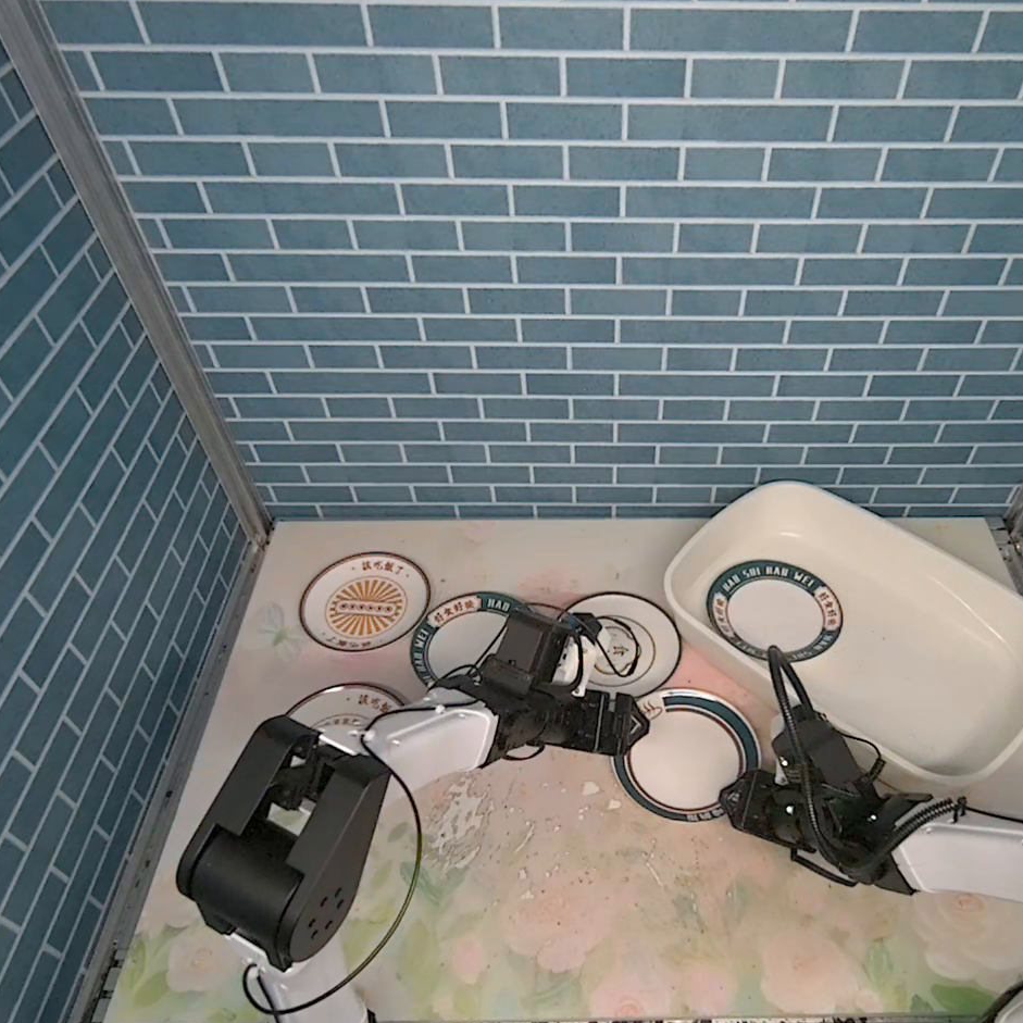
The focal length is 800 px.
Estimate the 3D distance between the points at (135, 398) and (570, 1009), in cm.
85.6
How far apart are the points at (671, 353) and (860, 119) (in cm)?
33.5
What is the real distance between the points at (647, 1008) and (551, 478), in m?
0.73
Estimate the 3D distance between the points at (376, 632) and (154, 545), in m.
0.29
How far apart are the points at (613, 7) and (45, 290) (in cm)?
62.6
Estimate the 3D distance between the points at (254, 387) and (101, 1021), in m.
0.77
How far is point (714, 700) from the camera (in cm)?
103.3
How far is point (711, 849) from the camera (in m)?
0.91
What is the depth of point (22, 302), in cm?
77.5
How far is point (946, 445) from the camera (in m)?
1.16
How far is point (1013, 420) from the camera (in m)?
1.13
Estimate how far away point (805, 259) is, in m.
0.95
